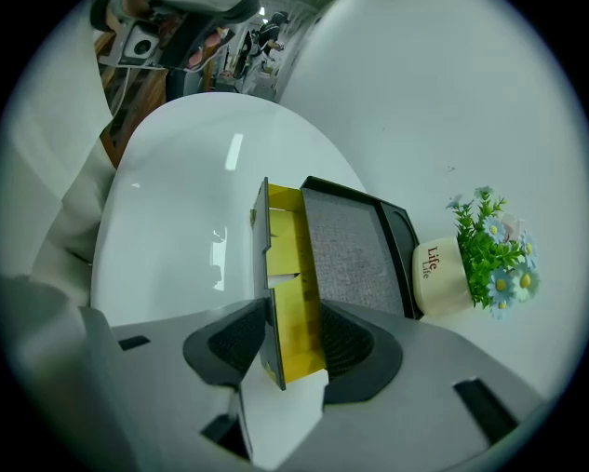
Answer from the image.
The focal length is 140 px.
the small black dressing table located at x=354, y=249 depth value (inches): 6.6
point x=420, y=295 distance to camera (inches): 6.0
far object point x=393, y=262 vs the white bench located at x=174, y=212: point x=393, y=262
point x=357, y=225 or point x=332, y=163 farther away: point x=332, y=163
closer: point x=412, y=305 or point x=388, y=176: point x=412, y=305
